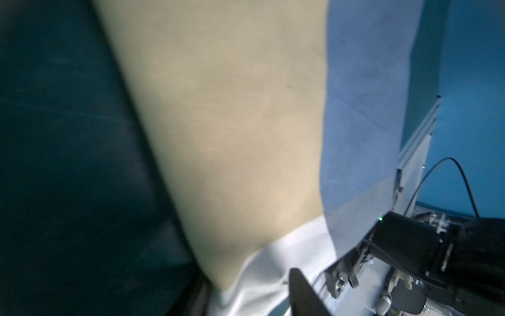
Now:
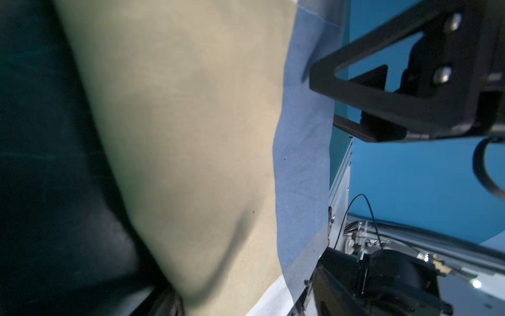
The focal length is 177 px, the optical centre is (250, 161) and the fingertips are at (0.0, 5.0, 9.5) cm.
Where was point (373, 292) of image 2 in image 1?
[464, 271]
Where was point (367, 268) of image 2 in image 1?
[452, 243]
